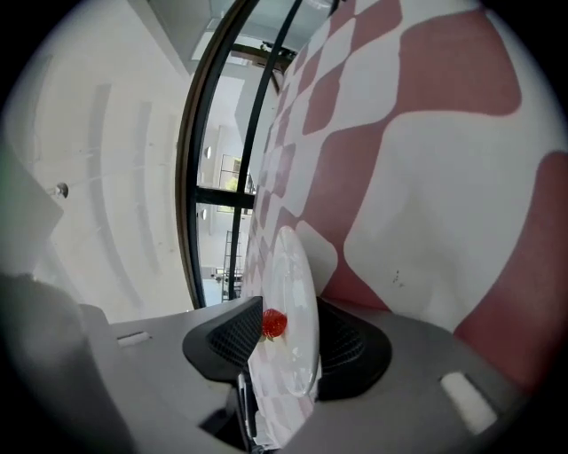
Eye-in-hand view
which nearer the surface at (x=374, y=263) or the surface at (x=191, y=144): surface at (x=374, y=263)
straight-line distance the surface at (x=202, y=136) to the surface at (x=286, y=178) (centimeters): 40.1
farther of the surface at (x=345, y=261) and the surface at (x=196, y=155): surface at (x=196, y=155)
